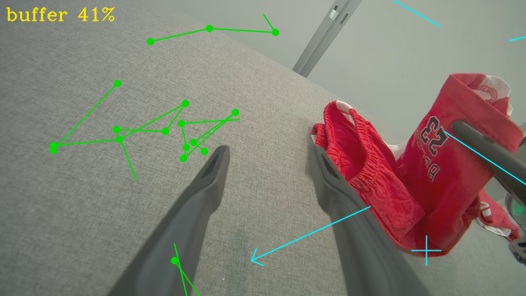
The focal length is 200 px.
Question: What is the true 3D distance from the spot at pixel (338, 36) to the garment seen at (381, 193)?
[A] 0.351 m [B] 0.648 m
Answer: [B] 0.648 m

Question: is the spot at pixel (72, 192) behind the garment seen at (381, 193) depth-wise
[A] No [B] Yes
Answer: [A] No

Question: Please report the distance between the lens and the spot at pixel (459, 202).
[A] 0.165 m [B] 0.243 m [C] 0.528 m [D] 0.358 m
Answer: [A] 0.165 m

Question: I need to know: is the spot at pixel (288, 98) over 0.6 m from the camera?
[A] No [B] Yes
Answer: [A] No

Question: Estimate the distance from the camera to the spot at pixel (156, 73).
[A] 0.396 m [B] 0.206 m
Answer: [B] 0.206 m

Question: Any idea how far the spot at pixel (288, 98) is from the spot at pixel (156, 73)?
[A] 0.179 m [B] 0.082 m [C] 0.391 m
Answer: [A] 0.179 m

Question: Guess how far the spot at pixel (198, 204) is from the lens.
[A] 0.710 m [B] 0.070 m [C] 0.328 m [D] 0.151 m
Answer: [B] 0.070 m

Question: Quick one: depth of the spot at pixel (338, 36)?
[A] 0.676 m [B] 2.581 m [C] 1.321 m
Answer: [A] 0.676 m

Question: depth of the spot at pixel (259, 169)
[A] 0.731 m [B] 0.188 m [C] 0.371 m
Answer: [B] 0.188 m

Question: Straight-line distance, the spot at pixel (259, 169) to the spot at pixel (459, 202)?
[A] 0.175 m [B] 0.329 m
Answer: [A] 0.175 m

